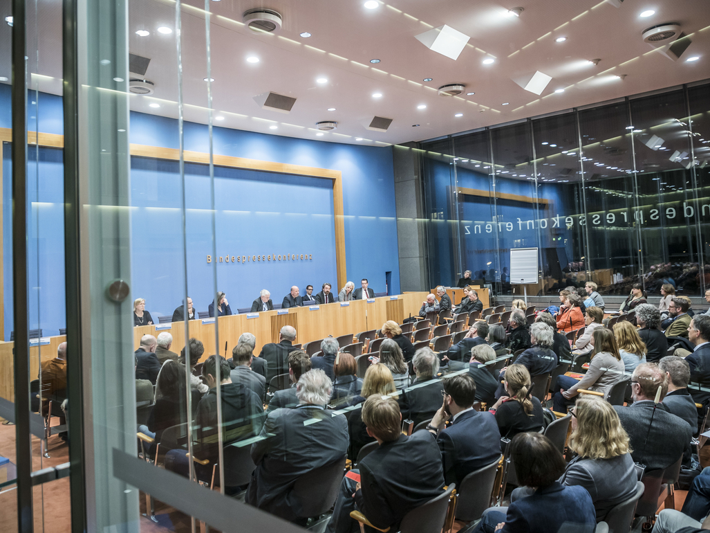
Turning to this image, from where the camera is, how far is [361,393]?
3.53 metres

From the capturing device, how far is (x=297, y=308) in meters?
8.00

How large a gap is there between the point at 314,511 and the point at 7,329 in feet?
5.42

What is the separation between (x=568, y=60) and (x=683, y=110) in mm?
6468

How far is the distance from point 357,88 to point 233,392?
7984 millimetres

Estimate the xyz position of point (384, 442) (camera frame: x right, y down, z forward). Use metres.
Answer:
(0.15, 0.92, 2.44)

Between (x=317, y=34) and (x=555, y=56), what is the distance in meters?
3.46

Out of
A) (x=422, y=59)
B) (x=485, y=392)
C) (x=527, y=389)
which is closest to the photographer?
(x=527, y=389)

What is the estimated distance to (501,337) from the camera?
5.96 meters

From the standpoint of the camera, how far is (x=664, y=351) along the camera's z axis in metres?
5.51

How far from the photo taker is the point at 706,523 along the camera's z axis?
1874 mm

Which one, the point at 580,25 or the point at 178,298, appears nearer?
the point at 178,298

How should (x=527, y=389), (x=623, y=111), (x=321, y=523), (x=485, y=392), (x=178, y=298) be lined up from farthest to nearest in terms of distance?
(x=623, y=111) > (x=485, y=392) > (x=527, y=389) > (x=321, y=523) > (x=178, y=298)

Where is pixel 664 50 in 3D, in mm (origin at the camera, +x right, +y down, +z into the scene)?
(3425, -2390, 5272)

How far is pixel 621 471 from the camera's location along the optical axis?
231cm

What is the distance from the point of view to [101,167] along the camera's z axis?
71.4 inches

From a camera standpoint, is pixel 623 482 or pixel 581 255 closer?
pixel 623 482

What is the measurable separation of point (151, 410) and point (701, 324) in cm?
515

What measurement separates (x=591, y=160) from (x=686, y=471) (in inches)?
411

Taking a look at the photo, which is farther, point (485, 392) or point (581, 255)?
point (581, 255)

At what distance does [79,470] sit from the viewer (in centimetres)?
182

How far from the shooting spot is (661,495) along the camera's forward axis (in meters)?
3.06

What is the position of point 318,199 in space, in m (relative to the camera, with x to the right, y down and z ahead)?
(-0.83, -1.52, 10.48)
